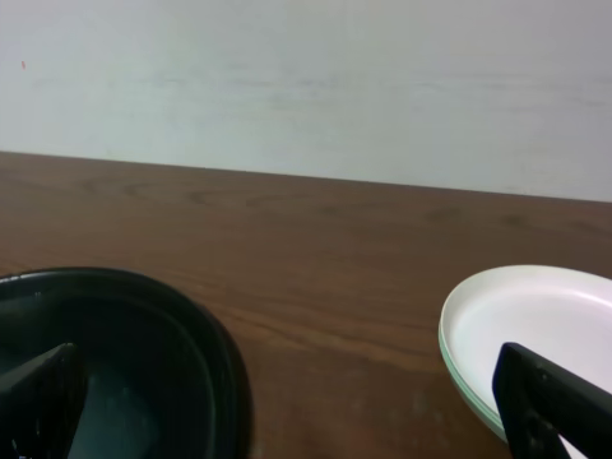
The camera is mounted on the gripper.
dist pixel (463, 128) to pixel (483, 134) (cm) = 2.6
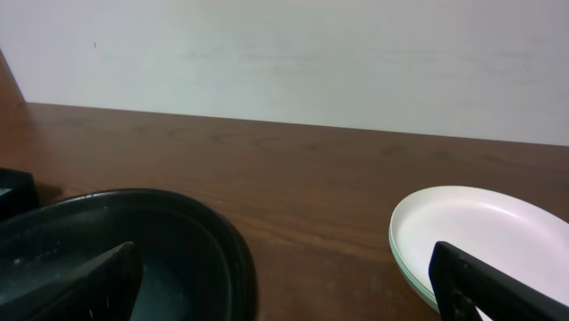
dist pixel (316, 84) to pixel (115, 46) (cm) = 48.4
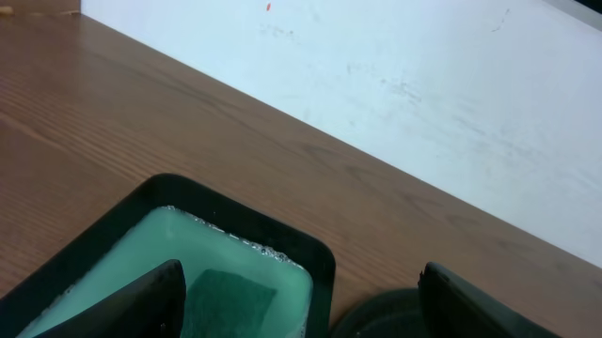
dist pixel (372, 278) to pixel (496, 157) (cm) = 39.6
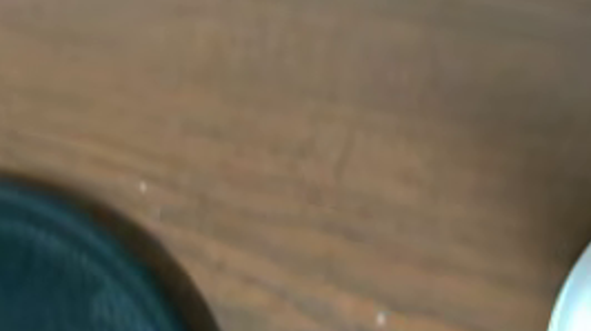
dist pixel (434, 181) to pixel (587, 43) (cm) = 12.1
